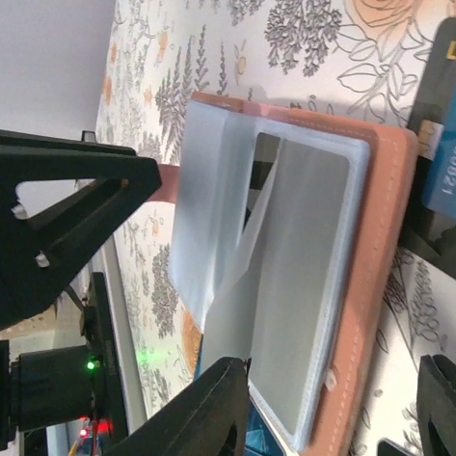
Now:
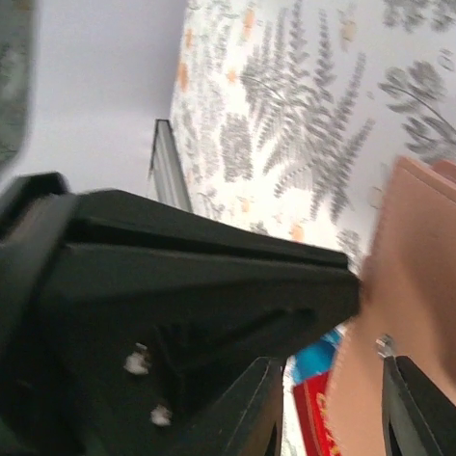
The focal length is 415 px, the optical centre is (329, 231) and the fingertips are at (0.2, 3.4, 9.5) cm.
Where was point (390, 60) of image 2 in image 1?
[271, 98]
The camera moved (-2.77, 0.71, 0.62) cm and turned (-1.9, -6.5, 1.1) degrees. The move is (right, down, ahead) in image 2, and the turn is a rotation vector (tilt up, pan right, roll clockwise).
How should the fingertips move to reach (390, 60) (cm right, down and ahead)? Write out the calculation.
Same point in image 1: (271, 98)
Lens distortion: small
Corrected for the turn = (271, 98) rotated by (1.9, 6.5, -1.1) degrees = (315, 85)
Disparity in x = 315 − 390 = -75 px
Pixels from centre = 315 − 329 = -14 px
Depth = (focal length × move right − pixels from centre × move ahead) / disparity = (415 × (-2.77) − (-14) × 0.62) / (-75) = (-1149.55 − (-8.68)) / (-75) = -1140.87 / (-75) = 15.2 cm
Right of the camera = (x − centre x) × depth / focal length = (390 − 329) × 15.2 / 415 = 2.2 cm
Down from the camera = (y − centre y) × depth / focal length = (60 − 231) × 15.2 / 415 = -6.3 cm
From the fingertips = (right, down, depth) − fingertips = (2.2, -6.3, 15.2) − (0.2, 3.4, 9.5) = (2.0, -9.7, 5.7) cm
Would the fingertips close on that exact spot? no
